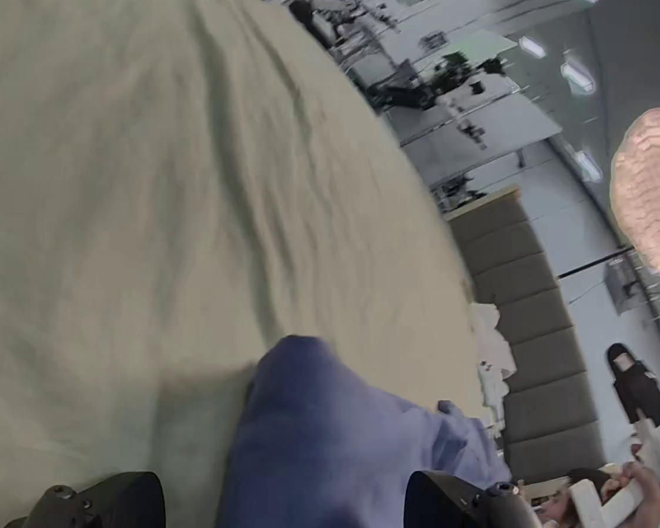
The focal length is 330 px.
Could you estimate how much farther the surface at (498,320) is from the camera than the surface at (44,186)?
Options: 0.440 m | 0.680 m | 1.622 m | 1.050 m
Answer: 1.050 m
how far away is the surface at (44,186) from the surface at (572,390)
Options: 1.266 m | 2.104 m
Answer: 1.266 m
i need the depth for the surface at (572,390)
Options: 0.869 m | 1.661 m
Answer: 0.869 m
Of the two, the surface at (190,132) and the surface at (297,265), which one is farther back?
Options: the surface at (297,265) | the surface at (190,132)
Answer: the surface at (297,265)
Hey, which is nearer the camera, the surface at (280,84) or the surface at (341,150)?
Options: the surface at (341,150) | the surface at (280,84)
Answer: the surface at (280,84)
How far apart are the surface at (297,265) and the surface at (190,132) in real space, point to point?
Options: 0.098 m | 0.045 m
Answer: 0.098 m
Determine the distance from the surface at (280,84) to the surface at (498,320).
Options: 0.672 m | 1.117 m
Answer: 1.117 m
